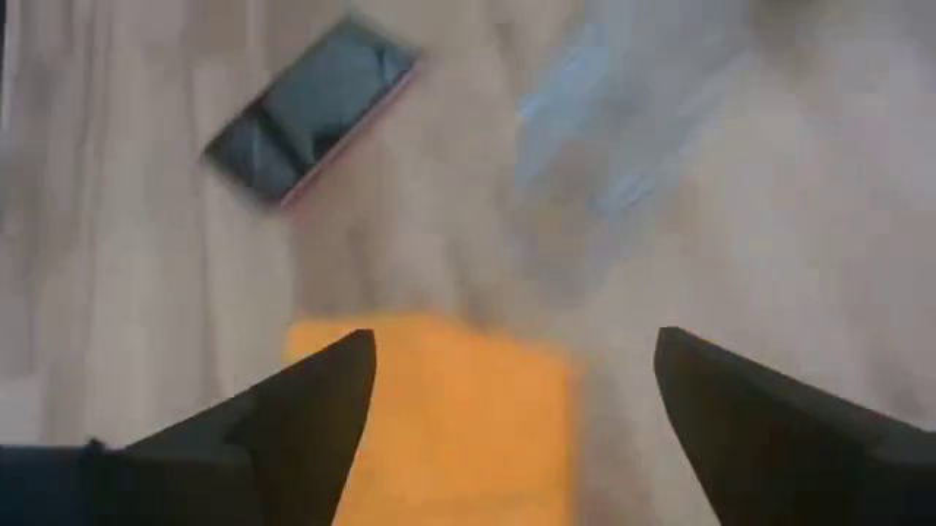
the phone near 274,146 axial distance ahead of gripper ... 9.4 in
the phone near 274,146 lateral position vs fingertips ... 5.7 in left
